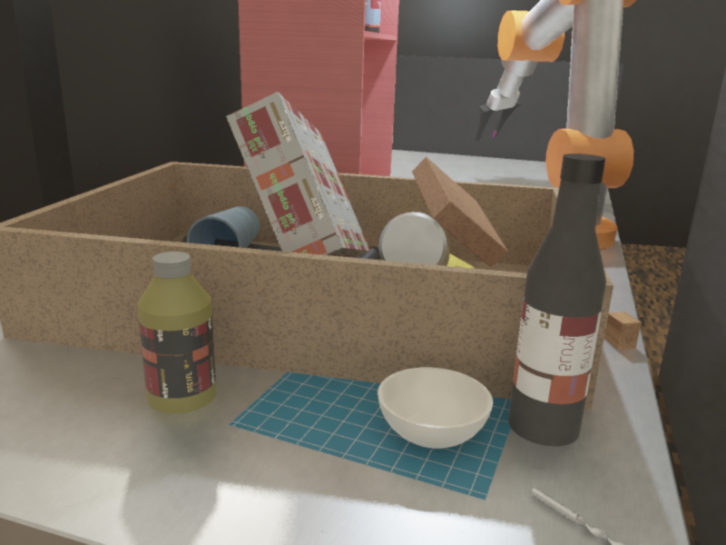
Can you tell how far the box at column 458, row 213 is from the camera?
26.6 inches.
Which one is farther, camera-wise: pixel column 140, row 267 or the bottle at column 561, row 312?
Pixel column 140, row 267.
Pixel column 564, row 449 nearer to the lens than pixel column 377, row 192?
Yes.
